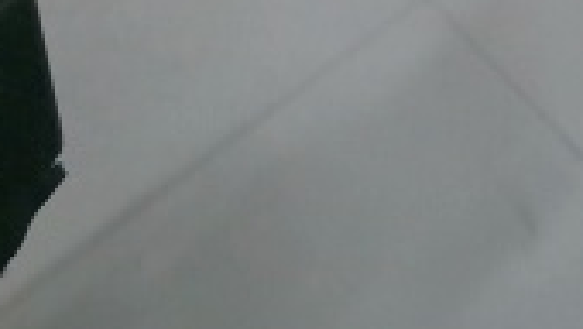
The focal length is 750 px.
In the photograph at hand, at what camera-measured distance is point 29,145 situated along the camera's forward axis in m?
0.085

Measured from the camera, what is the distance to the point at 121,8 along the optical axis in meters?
0.144

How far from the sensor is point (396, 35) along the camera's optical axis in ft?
0.489

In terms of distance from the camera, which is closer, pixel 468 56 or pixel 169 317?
pixel 169 317

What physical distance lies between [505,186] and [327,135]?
0.117 feet

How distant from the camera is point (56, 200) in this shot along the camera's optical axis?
131mm

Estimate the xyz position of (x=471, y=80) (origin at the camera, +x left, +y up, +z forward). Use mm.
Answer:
(-37, 17, 148)

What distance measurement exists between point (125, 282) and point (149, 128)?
0.089 feet

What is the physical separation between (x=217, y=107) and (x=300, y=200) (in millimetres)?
23

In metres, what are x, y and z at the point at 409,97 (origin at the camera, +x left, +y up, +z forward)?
(-0.024, 0.013, 0.145)

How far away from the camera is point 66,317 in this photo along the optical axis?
0.125 meters

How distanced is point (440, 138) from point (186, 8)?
0.182ft

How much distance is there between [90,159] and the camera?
0.134m

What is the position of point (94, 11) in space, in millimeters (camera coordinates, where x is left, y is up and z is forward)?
(37, 29, 143)

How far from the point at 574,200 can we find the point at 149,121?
0.268 ft

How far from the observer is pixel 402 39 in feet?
0.488

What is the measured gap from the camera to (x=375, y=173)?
0.456 feet

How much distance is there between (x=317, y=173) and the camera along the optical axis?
138mm
